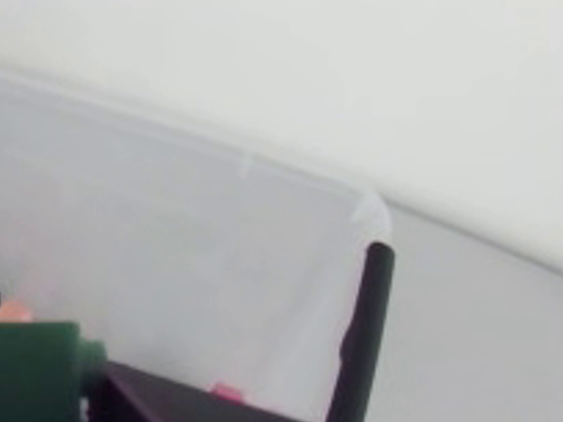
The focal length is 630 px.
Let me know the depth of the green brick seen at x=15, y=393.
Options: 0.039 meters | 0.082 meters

0.082 meters

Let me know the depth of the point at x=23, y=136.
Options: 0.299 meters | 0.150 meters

0.299 meters

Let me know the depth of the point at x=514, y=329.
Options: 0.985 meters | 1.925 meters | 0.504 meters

0.504 meters

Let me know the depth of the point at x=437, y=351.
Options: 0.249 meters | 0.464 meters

0.464 meters

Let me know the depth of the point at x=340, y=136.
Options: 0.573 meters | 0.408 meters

0.573 meters

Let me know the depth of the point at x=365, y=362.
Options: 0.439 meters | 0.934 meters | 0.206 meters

0.206 meters

